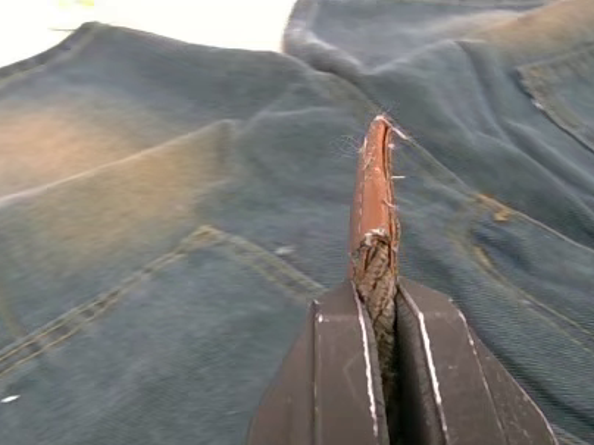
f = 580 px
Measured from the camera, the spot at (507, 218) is 0.237 meters away.
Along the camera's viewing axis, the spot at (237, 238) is 0.237 meters out.
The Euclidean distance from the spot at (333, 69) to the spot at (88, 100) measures 0.151 meters.
